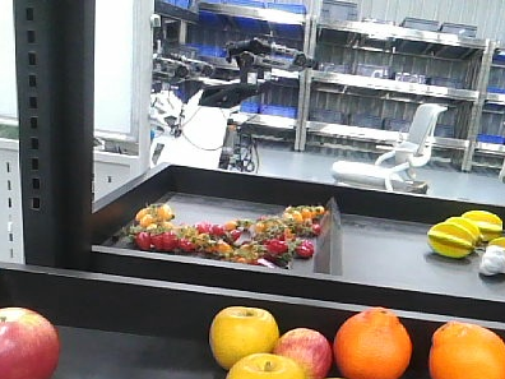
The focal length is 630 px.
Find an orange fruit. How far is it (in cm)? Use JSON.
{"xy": [371, 343], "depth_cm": 71.1}
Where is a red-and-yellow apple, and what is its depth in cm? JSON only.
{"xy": [306, 345], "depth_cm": 69.8}
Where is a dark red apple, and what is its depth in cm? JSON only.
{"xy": [5, 350], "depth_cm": 58.9}
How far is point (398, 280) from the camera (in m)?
1.127
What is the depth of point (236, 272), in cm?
88.2
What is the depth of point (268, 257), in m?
1.132
